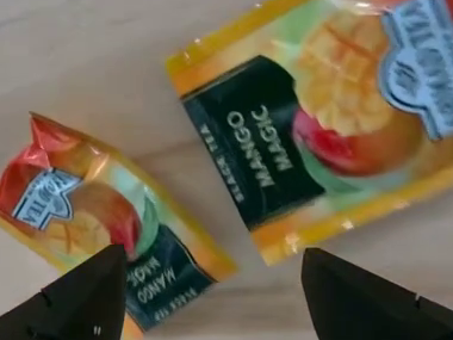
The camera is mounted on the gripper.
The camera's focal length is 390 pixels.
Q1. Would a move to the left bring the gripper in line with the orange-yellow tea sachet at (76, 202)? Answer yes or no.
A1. Yes

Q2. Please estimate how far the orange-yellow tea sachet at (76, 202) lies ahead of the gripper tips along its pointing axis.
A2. 1.9 cm

